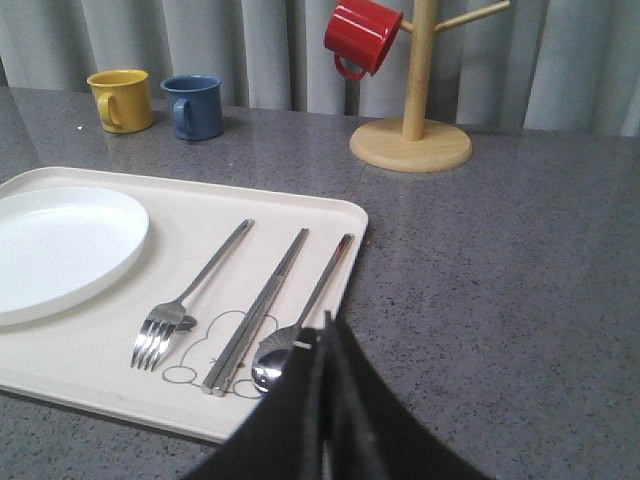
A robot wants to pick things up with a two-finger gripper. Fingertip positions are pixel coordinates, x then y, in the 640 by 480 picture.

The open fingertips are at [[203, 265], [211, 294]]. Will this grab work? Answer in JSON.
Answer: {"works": false, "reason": "slips"}

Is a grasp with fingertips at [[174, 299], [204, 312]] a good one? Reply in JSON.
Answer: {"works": true}

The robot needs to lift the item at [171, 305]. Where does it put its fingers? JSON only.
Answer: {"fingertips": [[190, 276], [222, 282]]}

